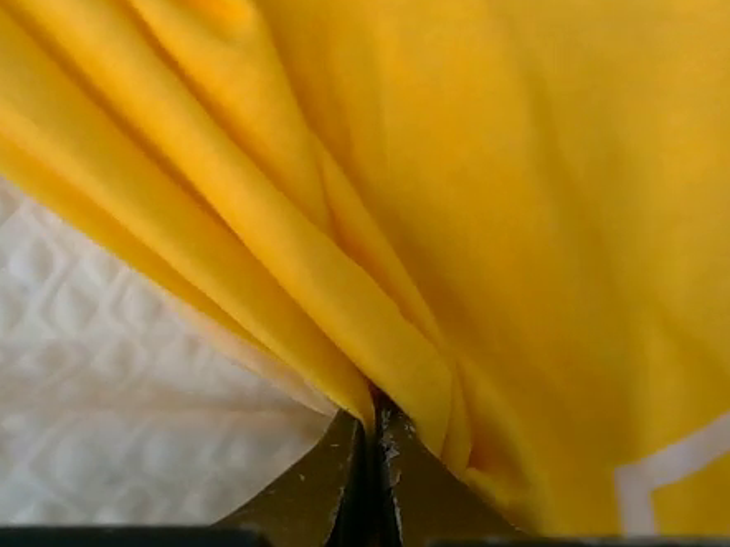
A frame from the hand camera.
Question: How far off is the spot at <126, 321> from whoever took this picture, in mm?
Answer: 146

Question: From the spot at <308, 15>, how far is the spot at <126, 321>, in mm?
Answer: 85

Question: What's the distance to the spot at <108, 377> from the camera position, in mm?
Answer: 143

Question: Where along the depth axis is the spot at <137, 85>, counting from the camera, in mm?
Answer: 143

Question: what is distance of the spot at <717, 137> to the camera
Give it in mm.
Answer: 154

Question: Report the depth value at the spot at <517, 61>. Give it in mm.
Answer: 155

Question: The spot at <308, 15> — depth, in mm?
Answer: 162

